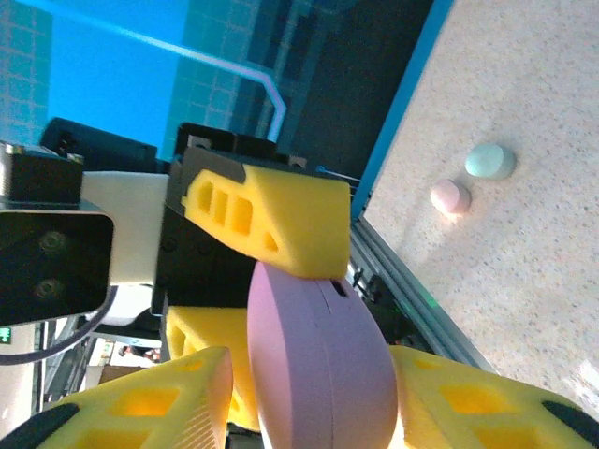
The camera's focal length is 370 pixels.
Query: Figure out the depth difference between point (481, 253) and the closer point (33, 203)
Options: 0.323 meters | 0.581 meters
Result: 0.323 meters
